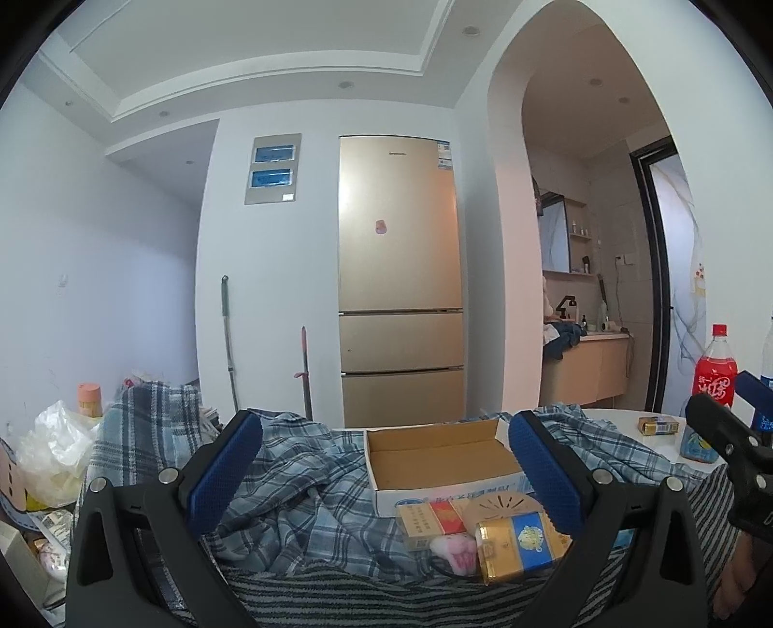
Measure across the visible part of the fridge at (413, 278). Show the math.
True size ≈ 51.4 cm
Opposite edges: (339, 282), (460, 277)
Apparent size = √((460 - 339)² + (282 - 277)²) = 121 px
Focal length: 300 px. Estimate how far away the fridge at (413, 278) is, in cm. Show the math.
Distance from the camera = focal length · true size / apparent size = 300 · 51.4 / 121 = 127.4 cm
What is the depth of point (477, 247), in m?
1.644
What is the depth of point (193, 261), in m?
3.268
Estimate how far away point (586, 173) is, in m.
1.893
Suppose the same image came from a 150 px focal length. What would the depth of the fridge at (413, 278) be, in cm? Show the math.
Distance from the camera = focal length · true size / apparent size = 150 · 51.4 / 121 = 63.7 cm
